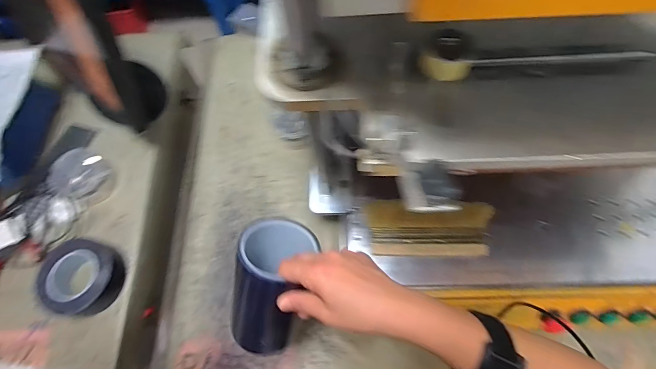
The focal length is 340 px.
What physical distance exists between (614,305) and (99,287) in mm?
838

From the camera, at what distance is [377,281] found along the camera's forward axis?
0.300 m

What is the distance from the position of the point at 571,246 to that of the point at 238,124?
673 mm

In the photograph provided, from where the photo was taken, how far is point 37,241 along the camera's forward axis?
66.0 cm

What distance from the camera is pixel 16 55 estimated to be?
0.693 m

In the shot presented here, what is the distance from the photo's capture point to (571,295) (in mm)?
508

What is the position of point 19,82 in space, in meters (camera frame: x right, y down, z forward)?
(-0.633, -0.210, 0.698)

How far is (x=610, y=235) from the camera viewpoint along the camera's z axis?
55.4 cm

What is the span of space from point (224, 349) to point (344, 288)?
399 mm

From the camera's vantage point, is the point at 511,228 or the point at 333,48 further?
the point at 511,228

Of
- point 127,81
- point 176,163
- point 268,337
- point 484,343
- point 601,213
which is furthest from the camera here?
point 176,163

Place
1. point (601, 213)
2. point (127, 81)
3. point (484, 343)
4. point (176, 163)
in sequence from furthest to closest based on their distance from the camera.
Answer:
point (176, 163) → point (127, 81) → point (601, 213) → point (484, 343)

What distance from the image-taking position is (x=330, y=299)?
0.296m

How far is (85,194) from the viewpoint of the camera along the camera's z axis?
2.160 feet

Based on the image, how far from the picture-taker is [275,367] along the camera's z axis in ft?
1.878

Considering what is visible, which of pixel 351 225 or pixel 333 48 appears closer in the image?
pixel 333 48

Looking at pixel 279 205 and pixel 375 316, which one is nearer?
pixel 375 316

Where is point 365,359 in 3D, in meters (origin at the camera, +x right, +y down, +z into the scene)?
(0.062, 0.292, 0.567)

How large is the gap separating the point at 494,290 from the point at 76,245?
2.345ft

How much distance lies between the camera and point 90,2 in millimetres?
529

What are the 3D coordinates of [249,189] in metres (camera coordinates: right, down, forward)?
(-0.160, 0.011, 0.696)

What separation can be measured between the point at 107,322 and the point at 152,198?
24.1cm

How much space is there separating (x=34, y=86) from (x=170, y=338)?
56.3 cm
